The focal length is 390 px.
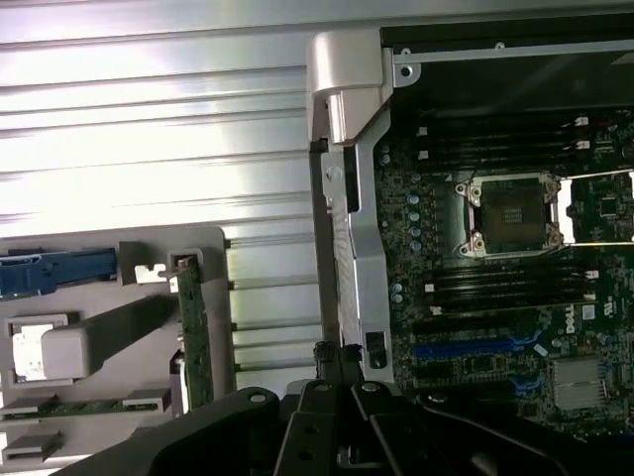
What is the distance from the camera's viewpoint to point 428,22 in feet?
1.177

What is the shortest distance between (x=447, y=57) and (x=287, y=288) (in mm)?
237

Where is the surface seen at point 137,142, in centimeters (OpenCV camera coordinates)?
(-16.8, -9.4, 36.4)

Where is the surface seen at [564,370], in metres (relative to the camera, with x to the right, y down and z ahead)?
(0.227, 0.116, 0.352)

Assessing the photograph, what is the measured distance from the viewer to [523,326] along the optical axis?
355 mm

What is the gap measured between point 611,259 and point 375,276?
287 millimetres

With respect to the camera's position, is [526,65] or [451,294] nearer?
[526,65]

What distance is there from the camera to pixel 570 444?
0.080m

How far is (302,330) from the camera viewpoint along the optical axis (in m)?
0.369

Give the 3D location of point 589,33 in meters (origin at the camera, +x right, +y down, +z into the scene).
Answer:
(0.144, -0.110, 0.202)

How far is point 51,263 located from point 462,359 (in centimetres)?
33.4

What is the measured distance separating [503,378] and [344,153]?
0.274m

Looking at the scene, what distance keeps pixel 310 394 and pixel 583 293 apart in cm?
34.7

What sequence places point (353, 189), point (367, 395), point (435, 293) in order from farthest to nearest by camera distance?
1. point (435, 293)
2. point (353, 189)
3. point (367, 395)

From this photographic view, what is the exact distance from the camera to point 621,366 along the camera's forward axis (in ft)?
1.178

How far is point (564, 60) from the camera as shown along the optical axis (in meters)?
0.219

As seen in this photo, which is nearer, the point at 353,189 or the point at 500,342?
the point at 353,189

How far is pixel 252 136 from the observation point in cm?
36.4

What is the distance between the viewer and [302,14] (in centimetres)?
35.8

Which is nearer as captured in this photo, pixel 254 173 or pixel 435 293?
pixel 435 293

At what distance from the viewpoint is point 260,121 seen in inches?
14.32

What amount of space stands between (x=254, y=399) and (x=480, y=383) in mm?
318

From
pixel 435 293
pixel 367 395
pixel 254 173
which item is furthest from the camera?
pixel 254 173
